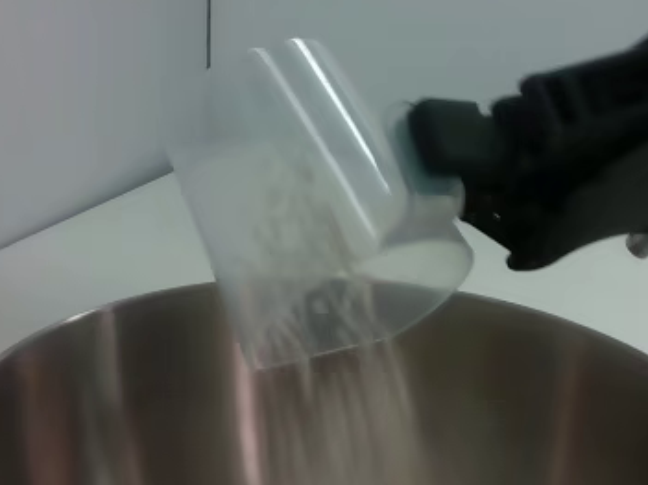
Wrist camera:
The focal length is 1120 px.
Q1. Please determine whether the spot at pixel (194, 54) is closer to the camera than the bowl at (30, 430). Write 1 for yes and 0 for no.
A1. 0

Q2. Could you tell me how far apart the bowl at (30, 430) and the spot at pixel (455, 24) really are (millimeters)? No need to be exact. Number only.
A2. 647

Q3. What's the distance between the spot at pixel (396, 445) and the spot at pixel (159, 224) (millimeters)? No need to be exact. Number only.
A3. 393

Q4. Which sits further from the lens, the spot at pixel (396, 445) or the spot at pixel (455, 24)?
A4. spot at pixel (455, 24)

